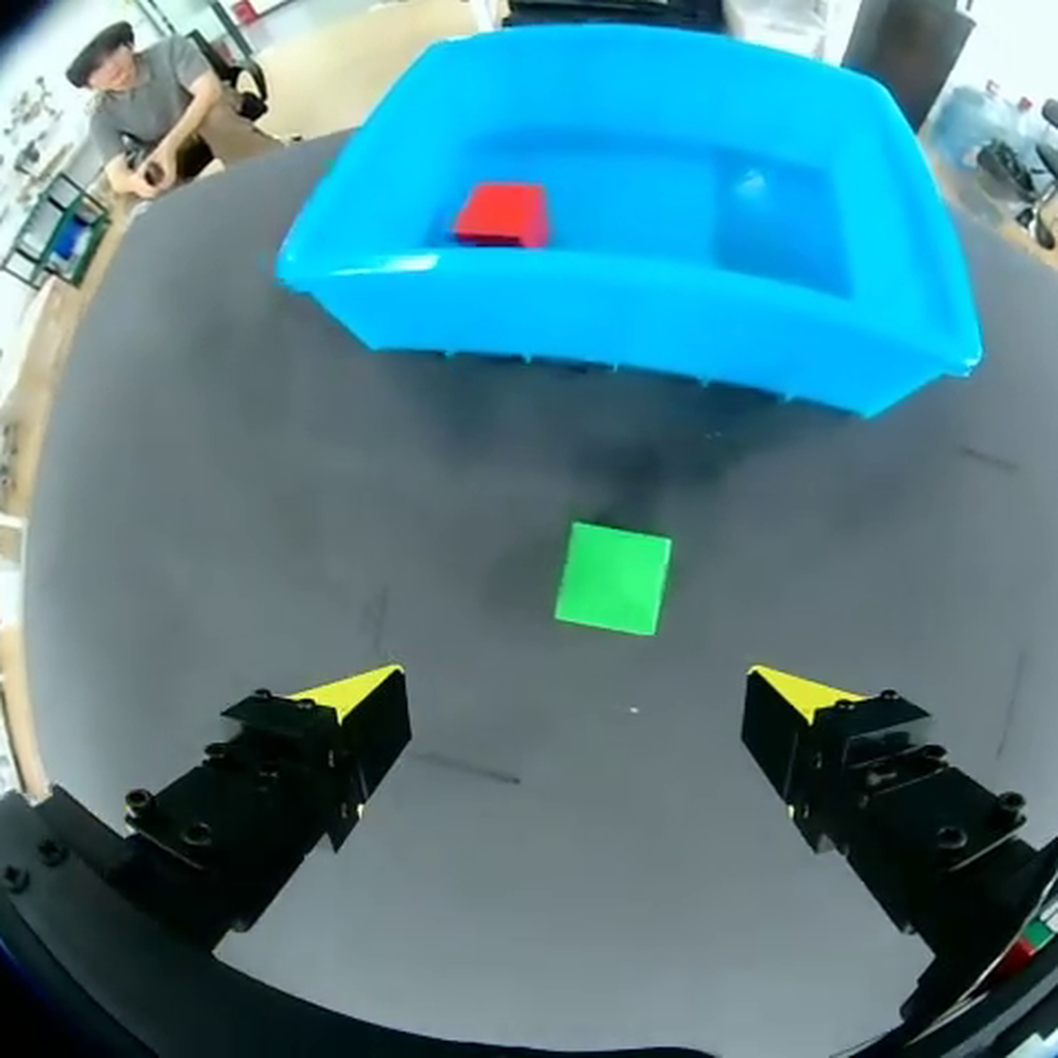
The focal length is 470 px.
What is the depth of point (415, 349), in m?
0.178
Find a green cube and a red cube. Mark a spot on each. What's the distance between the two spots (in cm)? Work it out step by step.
Green cube: pixel (613, 578), depth ≈ 13.8 cm
Red cube: pixel (501, 214), depth ≈ 15.2 cm
Offset across the image ≈ 14.2 cm
Depth offset = 15.2 − 13.8 = 1.4 cm
Straight-line distance = √(offset across the image² + depth offset²) = √(14.2² + 1.4²) = 14.3 cm
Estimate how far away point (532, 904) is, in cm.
14.8
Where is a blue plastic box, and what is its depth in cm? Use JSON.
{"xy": [640, 329], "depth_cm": 14.0}
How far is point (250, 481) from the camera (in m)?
0.177
